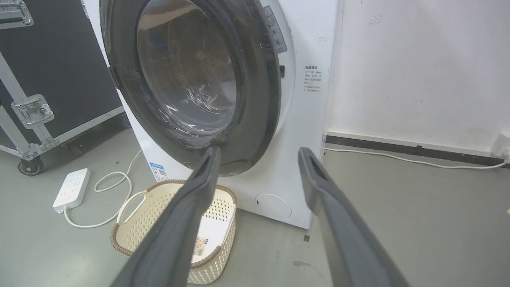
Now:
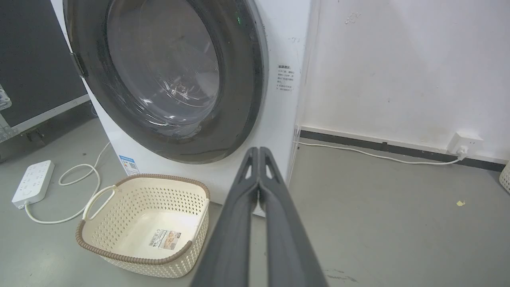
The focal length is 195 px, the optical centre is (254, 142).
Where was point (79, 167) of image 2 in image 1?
[113, 175]
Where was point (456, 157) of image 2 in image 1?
[502, 160]
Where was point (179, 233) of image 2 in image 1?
[206, 239]
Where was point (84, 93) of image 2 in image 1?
[118, 105]
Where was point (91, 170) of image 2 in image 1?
[124, 178]
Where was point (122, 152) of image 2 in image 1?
[152, 159]
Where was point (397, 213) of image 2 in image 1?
[438, 222]
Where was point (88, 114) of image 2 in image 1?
[120, 126]
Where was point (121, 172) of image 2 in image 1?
[151, 178]
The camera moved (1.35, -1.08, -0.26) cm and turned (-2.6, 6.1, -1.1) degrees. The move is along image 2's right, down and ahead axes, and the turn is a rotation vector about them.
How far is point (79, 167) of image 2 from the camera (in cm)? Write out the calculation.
Match in image 1: (113, 175)
Lens distortion: too large to triangulate
Estimated depth ~ 85.2 cm
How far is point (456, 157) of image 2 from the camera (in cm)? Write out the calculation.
Match in image 1: (502, 160)
Lens distortion: too large to triangulate
Estimated depth ~ 81.4 cm
